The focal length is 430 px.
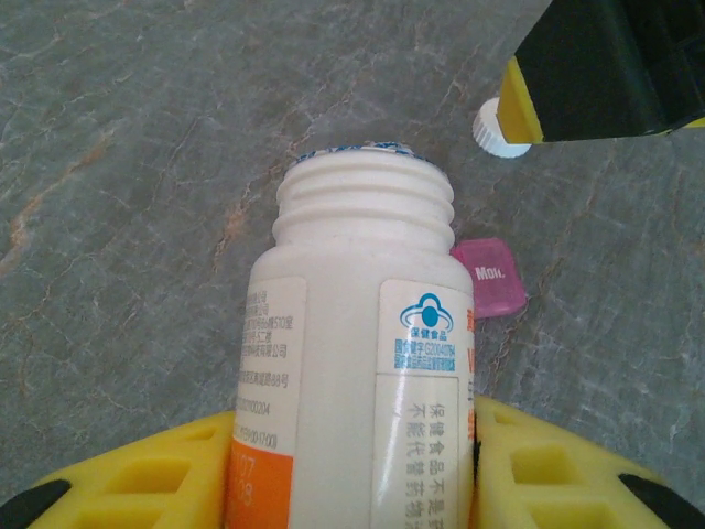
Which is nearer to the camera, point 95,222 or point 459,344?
point 459,344

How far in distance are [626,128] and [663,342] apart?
157mm

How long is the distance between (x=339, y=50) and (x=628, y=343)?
0.902 feet

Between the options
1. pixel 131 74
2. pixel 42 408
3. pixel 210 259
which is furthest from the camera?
pixel 131 74

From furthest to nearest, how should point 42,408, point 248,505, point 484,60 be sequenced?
point 484,60
point 42,408
point 248,505

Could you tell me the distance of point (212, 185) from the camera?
0.843 ft

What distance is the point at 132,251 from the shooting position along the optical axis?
0.760 feet

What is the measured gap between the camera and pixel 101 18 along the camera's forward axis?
317 millimetres

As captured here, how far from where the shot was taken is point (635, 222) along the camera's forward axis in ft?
0.90

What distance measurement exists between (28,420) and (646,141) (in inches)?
16.14

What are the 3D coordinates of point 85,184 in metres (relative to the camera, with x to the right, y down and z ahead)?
(-0.151, -0.047, 0.249)

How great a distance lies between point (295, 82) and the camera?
305 millimetres

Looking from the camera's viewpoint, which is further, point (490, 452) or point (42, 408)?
point (42, 408)

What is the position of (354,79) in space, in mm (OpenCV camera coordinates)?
(5, -134, 312)

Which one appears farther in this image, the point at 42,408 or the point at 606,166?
the point at 606,166

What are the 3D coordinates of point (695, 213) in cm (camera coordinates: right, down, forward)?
(23.0, -3.4, 28.3)

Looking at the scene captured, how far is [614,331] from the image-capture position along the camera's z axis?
0.24 meters

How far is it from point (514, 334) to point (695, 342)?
0.343 feet

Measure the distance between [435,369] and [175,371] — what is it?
172 millimetres

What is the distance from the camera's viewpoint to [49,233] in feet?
0.76

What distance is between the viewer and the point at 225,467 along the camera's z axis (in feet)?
0.23

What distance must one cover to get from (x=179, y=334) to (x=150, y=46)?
0.22 meters

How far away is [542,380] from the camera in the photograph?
0.22m
